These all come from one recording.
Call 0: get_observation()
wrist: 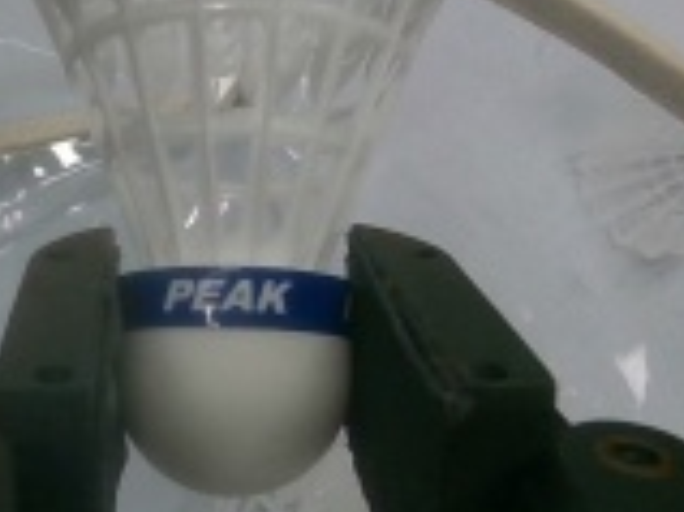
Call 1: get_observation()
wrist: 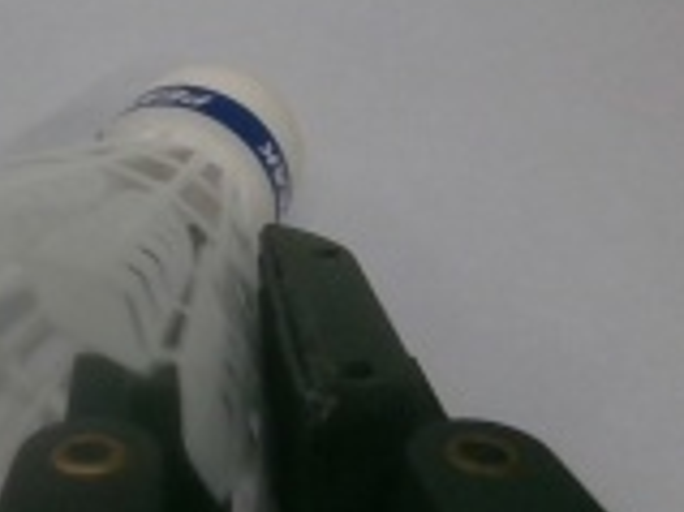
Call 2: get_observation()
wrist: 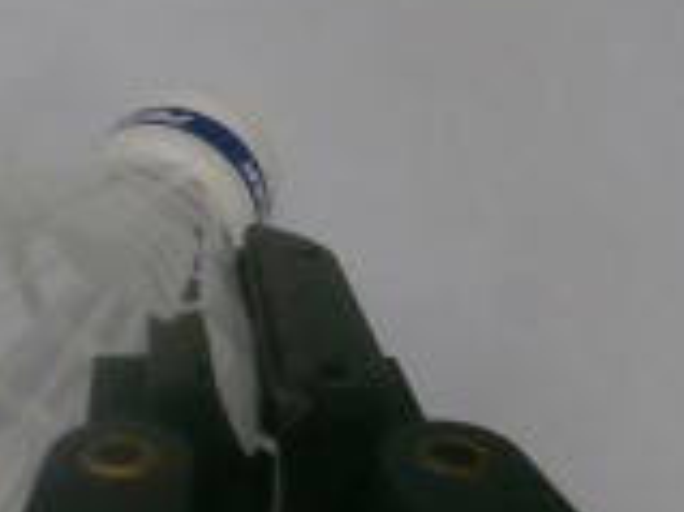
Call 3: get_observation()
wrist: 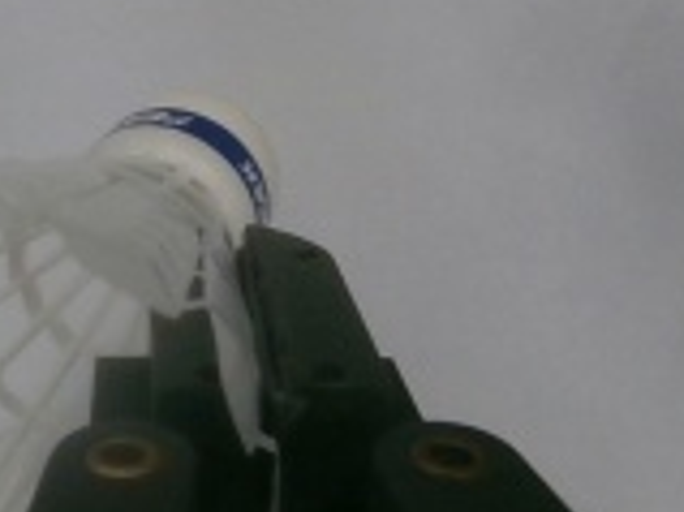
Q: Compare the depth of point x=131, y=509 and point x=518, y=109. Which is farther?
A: Point x=518, y=109.
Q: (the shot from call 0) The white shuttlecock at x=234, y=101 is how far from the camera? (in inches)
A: 3.1 inches.
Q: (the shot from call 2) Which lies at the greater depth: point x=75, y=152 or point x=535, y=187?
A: Point x=535, y=187.
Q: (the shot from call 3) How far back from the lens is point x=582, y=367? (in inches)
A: 10.9 inches.
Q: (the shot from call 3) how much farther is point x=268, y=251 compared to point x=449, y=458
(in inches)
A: 1.5 inches.
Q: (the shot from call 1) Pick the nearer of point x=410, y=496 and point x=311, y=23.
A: Point x=410, y=496.
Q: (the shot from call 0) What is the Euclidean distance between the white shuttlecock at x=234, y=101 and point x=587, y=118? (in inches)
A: 14.4 inches.
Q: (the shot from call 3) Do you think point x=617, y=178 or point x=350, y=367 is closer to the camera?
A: Point x=350, y=367.
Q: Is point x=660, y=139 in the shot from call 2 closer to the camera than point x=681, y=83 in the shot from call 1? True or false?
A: False.
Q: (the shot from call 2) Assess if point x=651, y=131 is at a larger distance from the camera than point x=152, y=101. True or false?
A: True.
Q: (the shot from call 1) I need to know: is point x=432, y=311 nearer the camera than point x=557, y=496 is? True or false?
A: False.
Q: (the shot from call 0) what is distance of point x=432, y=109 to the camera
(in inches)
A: 15.7 inches.
